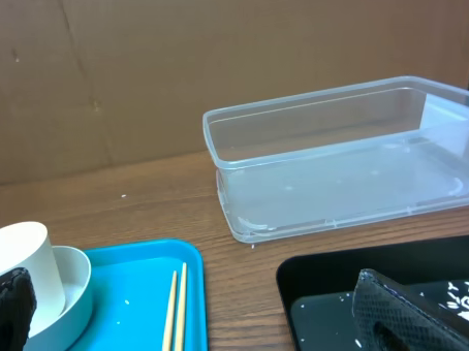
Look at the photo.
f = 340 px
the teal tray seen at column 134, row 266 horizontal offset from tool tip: 65 millimeters left
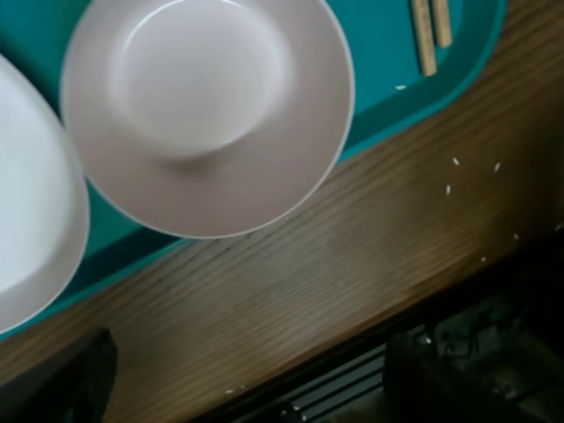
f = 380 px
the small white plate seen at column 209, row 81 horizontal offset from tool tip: 21 millimeters left
